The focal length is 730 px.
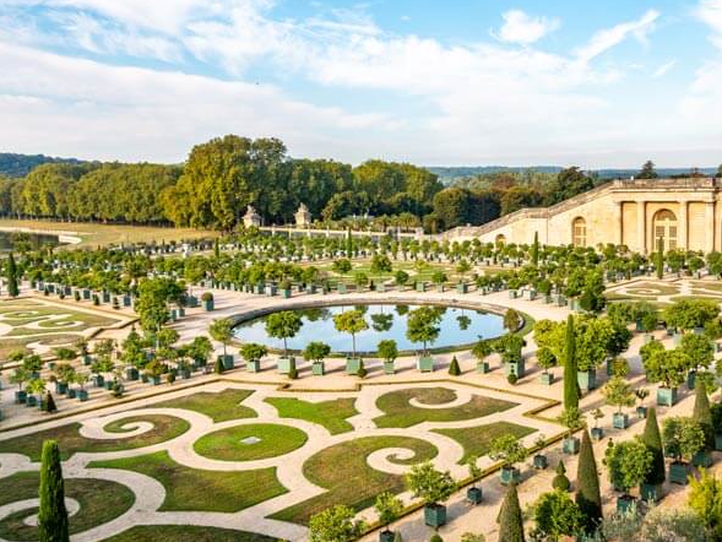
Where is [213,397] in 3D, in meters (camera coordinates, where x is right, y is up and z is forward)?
(-5.73, -4.96, 28.99)

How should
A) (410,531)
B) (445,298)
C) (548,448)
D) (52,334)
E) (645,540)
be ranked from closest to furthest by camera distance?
(645,540), (410,531), (548,448), (52,334), (445,298)

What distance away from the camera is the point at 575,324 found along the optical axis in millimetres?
29065

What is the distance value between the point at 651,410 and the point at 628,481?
2274 mm

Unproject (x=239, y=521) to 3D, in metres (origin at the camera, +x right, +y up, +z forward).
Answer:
(-2.99, -6.21, 18.32)

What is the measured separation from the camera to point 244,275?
55078mm

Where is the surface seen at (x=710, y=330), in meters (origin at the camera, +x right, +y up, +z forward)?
(16.24, -2.77, 33.31)

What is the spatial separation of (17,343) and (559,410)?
2910 centimetres

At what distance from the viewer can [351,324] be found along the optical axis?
3366 cm

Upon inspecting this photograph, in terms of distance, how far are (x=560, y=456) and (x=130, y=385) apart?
18.4 metres

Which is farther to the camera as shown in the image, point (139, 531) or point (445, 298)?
point (445, 298)

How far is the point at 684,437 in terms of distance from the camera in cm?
1971

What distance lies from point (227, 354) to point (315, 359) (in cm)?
470

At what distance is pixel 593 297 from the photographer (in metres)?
40.3

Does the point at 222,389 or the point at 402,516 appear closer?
the point at 402,516

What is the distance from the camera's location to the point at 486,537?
1684 centimetres

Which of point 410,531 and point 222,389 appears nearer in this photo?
point 410,531

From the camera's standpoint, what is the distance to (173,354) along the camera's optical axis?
3170cm

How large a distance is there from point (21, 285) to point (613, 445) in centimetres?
5629

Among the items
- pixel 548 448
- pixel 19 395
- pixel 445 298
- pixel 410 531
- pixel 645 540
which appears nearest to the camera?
pixel 645 540

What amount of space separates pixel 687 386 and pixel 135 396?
2167 centimetres

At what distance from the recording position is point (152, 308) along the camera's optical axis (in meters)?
38.9

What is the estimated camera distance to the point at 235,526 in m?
18.1
